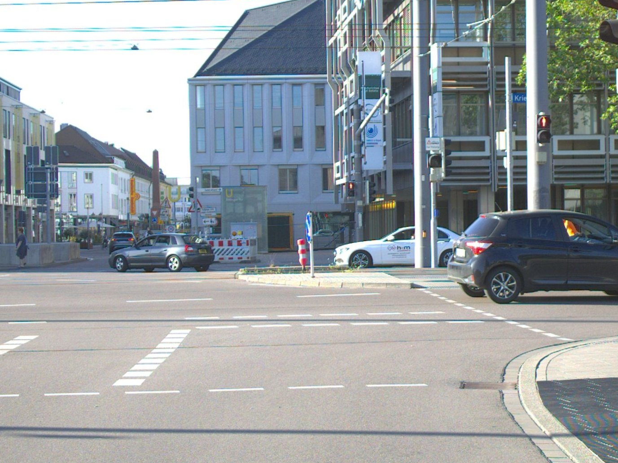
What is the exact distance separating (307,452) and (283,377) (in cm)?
457

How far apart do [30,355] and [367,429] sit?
7007 mm

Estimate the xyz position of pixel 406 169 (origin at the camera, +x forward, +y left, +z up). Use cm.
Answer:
(6691, -425, 268)

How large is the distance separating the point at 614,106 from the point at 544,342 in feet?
166

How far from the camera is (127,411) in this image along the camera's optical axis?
1201 centimetres

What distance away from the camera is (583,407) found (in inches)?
465

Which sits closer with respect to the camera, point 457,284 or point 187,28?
point 457,284

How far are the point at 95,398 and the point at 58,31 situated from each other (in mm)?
22133

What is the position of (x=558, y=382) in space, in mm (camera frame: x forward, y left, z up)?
(13915, -2265, -1360)

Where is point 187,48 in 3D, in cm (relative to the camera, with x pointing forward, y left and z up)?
(3722, 293, 440)

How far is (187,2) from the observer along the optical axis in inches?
1467

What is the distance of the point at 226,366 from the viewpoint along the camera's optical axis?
50.4 ft

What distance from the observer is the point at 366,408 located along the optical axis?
12.2m

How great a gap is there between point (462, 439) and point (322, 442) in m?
0.96

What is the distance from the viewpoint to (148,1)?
37.0 meters

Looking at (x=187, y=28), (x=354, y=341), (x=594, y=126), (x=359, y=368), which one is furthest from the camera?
(x=594, y=126)

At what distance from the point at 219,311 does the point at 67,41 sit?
48.5 ft

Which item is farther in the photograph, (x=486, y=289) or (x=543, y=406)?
(x=486, y=289)

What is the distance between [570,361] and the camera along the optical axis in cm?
1559

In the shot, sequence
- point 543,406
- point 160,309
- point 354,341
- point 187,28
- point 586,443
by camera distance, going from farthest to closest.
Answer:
point 187,28
point 160,309
point 354,341
point 543,406
point 586,443

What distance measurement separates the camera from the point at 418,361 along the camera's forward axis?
15724mm

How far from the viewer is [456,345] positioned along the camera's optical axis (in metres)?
17.8
